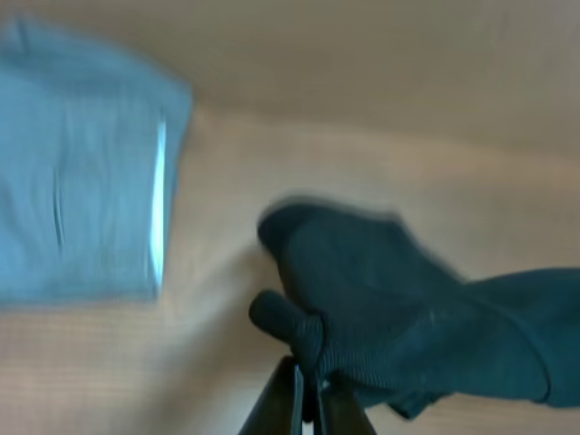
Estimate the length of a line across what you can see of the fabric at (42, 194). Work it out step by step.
Actual size ≈ 31.5 cm
Edges: (23, 306), (70, 33)
Apparent size = √((70 − 23)² + (306 − 33)²) = 277 px
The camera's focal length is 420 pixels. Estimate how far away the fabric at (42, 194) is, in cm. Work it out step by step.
Distance = focal length × actual size / apparent size = 420 × 31.5 / 277 = 47.8 cm
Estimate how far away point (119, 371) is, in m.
0.456
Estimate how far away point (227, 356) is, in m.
0.484
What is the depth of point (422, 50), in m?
0.502
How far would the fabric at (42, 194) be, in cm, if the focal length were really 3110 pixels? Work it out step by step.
Distance = focal length × actual size / apparent size = 3110 × 31.5 / 277 = 353.7 cm
